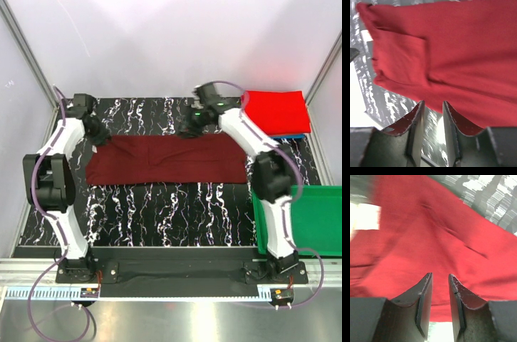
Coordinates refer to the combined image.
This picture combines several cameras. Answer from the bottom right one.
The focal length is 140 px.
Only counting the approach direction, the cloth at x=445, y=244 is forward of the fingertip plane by 85 mm.
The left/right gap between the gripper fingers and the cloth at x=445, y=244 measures 7 mm right.
